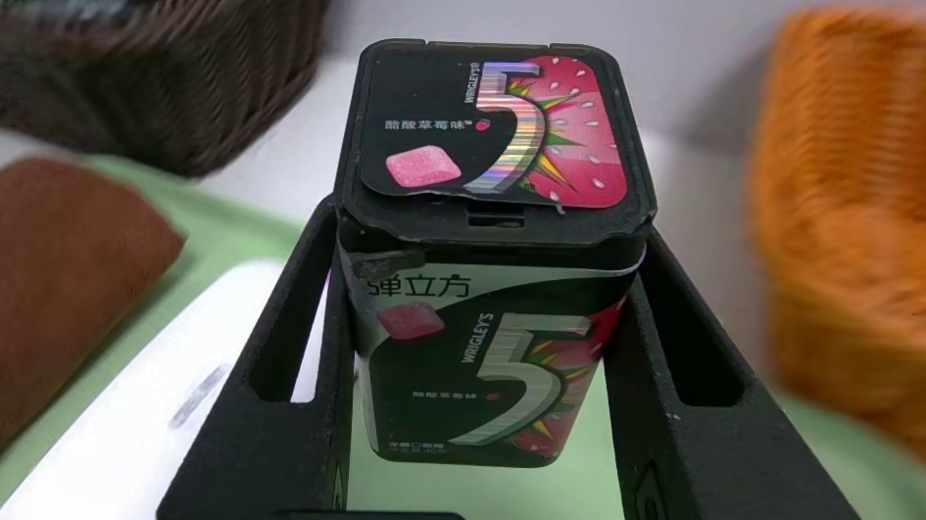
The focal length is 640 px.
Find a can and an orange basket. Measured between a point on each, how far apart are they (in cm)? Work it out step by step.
Can: pixel (494, 191), depth ≈ 8.9 cm
Orange basket: pixel (895, 154), depth ≈ 28.5 cm
Difference across the image ≈ 20.7 cm
Depth difference = 28.5 − 8.9 = 19.6 cm
Distance = √(difference across the image² + depth difference²) = √(20.7² + 19.6²) = 28.5 cm
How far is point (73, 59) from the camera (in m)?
0.235
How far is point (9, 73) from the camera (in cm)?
28.1
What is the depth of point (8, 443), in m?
0.211
